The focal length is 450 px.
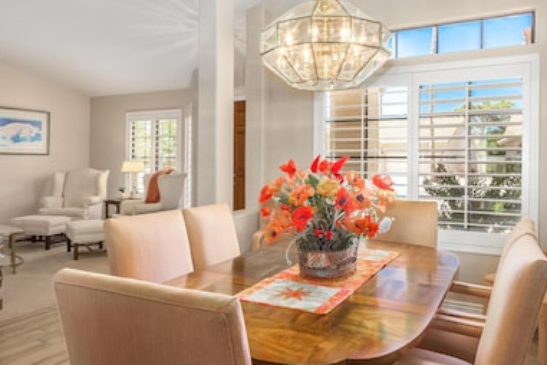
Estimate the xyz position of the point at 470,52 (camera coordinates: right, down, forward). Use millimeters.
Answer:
(1554, -1029, 3480)

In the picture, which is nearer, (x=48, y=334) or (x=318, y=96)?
(x=48, y=334)

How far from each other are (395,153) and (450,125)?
0.49 metres

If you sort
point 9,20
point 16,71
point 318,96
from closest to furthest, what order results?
point 318,96
point 9,20
point 16,71

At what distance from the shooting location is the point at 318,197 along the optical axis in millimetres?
1915

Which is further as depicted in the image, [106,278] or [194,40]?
[194,40]

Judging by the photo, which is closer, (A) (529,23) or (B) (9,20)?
(A) (529,23)

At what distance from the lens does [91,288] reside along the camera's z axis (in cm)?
102

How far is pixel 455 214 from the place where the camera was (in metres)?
3.56

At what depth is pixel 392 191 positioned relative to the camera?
2011mm

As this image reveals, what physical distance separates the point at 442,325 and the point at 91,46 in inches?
213

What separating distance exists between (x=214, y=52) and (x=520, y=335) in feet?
9.74

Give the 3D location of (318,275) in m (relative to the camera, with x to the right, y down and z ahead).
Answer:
(0.19, 0.40, 1.96)

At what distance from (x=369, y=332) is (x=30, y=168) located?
691 centimetres

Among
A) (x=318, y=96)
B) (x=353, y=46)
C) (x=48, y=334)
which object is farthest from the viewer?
(x=318, y=96)

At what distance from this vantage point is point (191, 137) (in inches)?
276

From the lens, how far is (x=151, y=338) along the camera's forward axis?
97cm

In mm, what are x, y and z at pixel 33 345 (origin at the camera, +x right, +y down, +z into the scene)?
(-1587, 1074, 3044)

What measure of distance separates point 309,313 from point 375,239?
1447mm

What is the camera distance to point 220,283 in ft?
6.21

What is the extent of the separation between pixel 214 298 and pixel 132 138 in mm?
7088

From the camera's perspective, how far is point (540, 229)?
3339mm

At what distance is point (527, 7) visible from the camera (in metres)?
3.28
